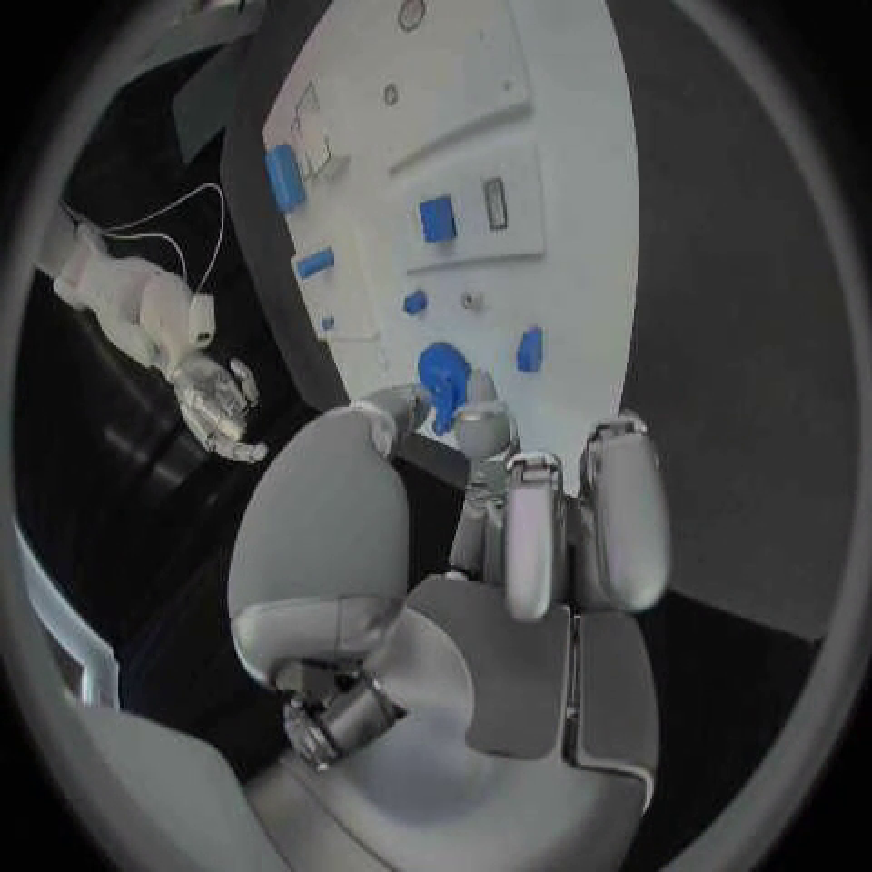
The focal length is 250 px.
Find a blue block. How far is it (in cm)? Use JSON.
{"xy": [436, 217], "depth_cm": 12.7}
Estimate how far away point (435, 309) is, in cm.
19.9
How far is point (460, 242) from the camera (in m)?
0.14
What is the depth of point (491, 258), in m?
0.14
